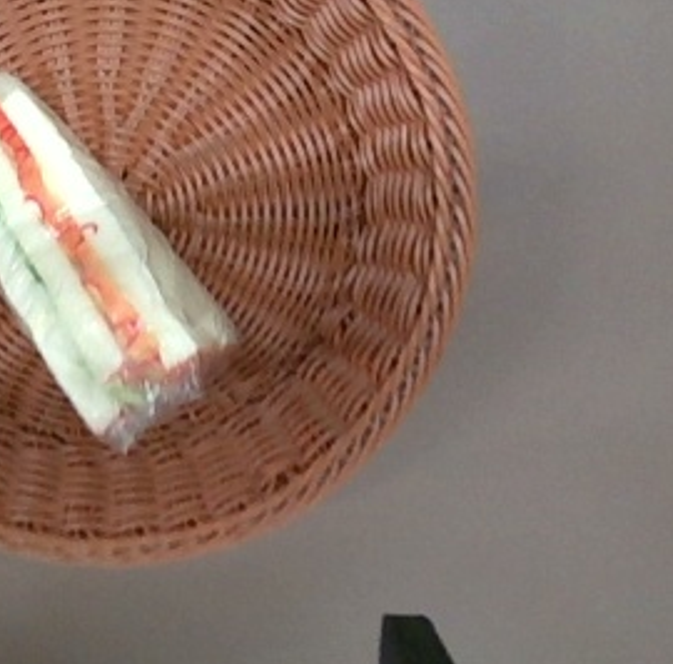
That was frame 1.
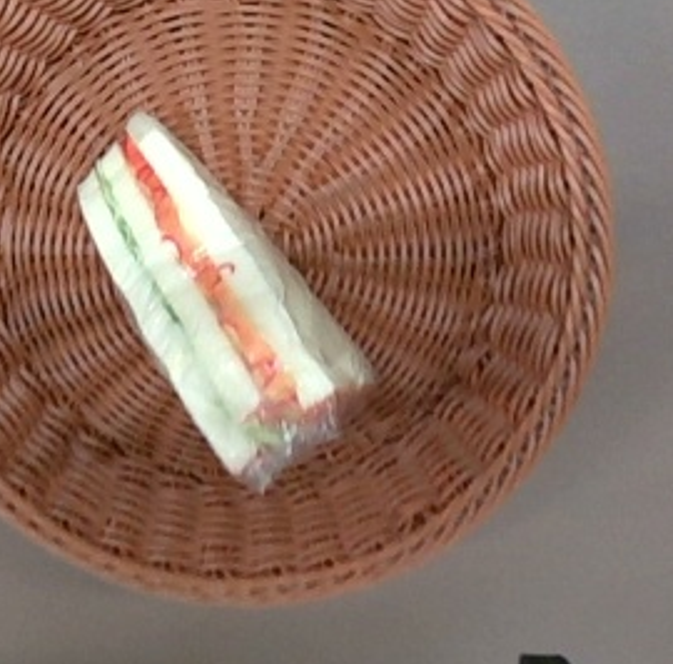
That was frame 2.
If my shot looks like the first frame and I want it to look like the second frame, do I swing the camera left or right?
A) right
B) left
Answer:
B)
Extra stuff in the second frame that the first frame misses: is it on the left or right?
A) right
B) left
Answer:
B)
